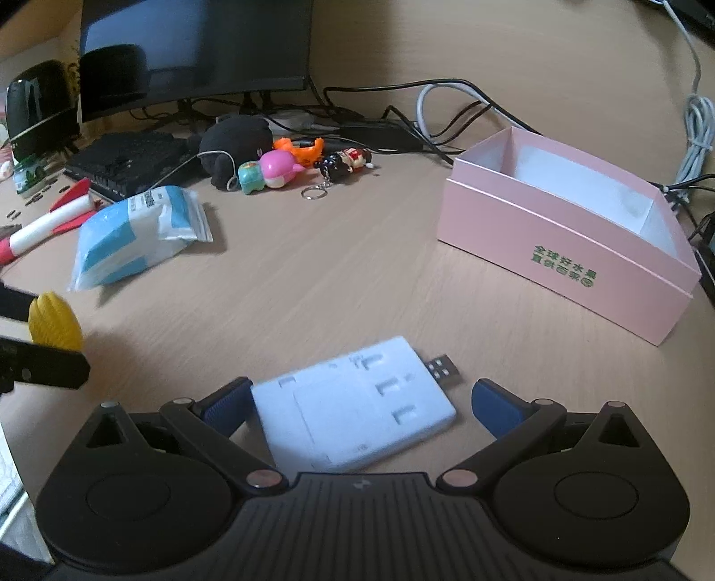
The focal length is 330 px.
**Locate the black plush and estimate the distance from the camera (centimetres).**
(237, 143), 29.6 centimeters

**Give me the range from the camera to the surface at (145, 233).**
Approximately 20.6 centimeters.

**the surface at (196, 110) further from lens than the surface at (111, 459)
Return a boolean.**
True

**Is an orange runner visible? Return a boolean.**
False

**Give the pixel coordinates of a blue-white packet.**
(134, 233)

